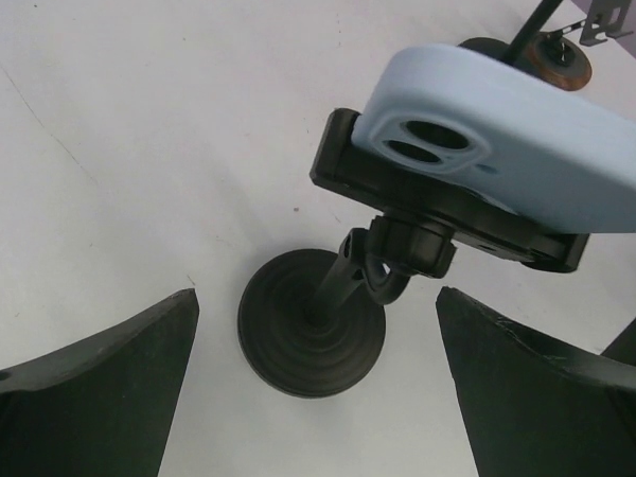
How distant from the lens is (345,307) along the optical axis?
314mm

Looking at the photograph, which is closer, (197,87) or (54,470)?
(54,470)

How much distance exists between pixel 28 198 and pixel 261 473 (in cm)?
26.6

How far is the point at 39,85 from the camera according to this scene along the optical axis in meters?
0.36

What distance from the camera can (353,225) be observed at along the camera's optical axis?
0.36 meters

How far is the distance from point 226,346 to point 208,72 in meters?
0.26

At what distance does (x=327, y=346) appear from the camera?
0.30 meters

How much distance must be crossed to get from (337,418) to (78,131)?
1.025ft

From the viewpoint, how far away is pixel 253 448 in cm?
27.5

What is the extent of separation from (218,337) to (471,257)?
0.23m

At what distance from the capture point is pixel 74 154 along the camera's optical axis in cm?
34.0

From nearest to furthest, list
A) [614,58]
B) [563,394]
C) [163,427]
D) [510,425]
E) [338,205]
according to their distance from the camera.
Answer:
[563,394]
[510,425]
[163,427]
[338,205]
[614,58]

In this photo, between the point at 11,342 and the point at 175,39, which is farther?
the point at 175,39

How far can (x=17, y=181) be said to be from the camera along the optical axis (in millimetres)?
322

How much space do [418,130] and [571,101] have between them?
0.03 meters

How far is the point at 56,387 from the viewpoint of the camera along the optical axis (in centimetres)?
7.2

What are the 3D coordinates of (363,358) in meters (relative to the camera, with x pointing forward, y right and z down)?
(0.308, 0.034, 0.090)

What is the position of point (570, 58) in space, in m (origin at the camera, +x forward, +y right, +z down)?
(0.497, 0.308, -0.219)

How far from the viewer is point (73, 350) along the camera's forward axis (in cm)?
8.8

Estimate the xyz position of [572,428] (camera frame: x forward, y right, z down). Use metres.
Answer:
(0.070, 0.044, 0.033)

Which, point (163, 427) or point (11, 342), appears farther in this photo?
point (11, 342)

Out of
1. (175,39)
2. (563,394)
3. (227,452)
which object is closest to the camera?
(563,394)
